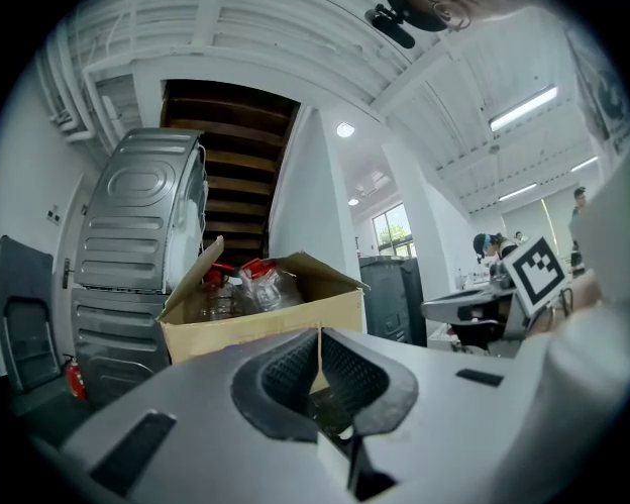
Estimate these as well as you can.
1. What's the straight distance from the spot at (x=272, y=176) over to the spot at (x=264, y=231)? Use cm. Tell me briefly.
Best guess: 74 cm.
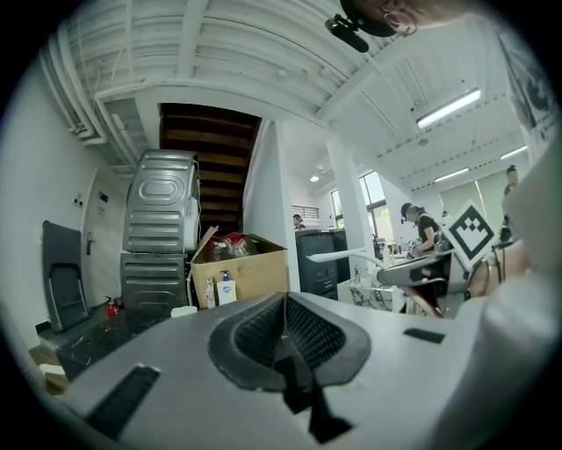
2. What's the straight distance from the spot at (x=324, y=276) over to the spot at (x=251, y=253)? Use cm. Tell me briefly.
Best guess: 84 cm.
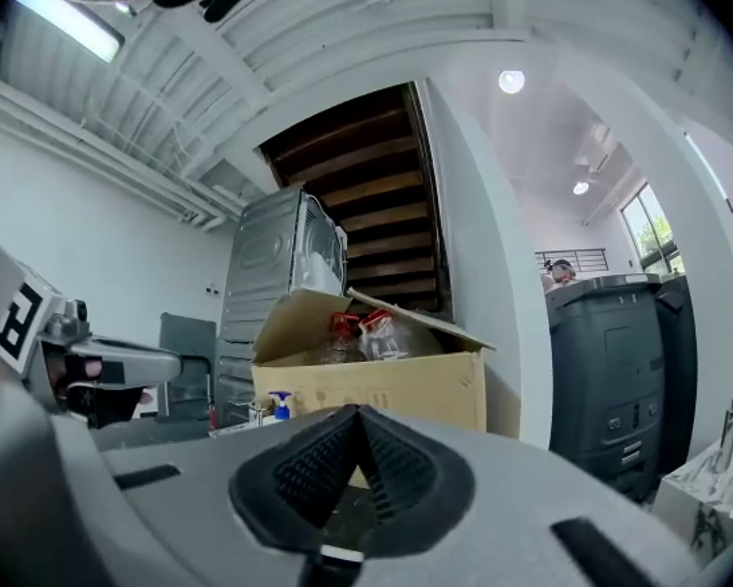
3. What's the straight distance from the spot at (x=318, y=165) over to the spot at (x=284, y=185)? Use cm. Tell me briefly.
Best guess: 36 cm.
